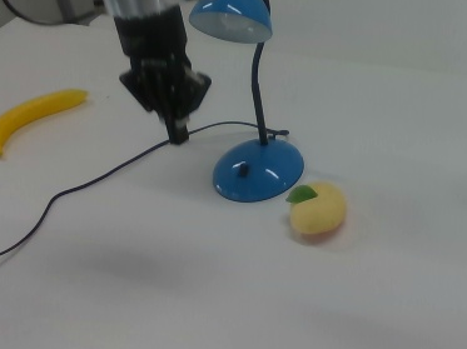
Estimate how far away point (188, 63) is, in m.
0.884
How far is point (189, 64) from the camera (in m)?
0.884
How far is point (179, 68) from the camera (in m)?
0.873
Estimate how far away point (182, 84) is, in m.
0.894
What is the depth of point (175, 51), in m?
0.868
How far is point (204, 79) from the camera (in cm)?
88.2
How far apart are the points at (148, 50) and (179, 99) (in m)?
0.084
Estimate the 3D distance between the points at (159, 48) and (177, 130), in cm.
12.1
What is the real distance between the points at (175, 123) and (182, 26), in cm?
12.3
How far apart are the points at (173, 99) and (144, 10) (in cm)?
12.4
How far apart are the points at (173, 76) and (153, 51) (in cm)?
4.2
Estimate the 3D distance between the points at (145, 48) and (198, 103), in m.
0.097
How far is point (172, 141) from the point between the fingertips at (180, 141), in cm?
1.3
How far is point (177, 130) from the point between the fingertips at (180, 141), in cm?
2.3
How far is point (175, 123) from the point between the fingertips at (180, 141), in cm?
3.3
